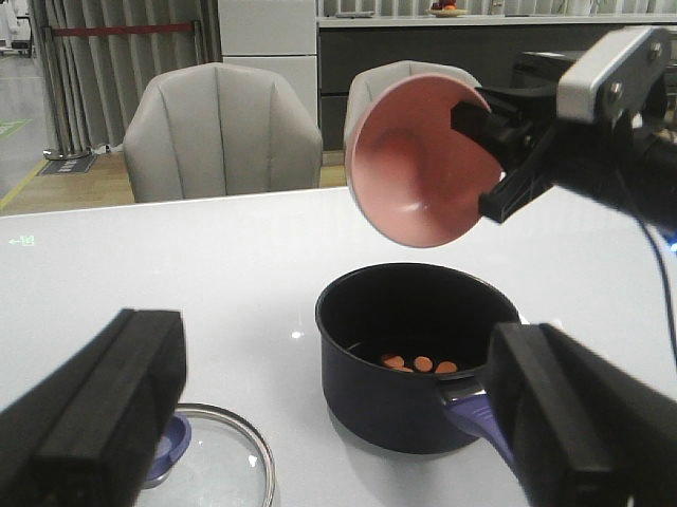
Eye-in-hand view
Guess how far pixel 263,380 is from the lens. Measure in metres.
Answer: Around 0.490 m.
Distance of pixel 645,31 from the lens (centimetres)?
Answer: Around 28.8 cm.
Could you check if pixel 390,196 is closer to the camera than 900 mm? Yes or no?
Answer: Yes.
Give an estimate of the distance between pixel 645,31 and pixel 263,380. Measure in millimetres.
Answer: Around 402 mm.
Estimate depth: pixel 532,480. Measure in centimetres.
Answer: Around 8.4 cm.
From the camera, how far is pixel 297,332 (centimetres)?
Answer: Around 55.9 cm.
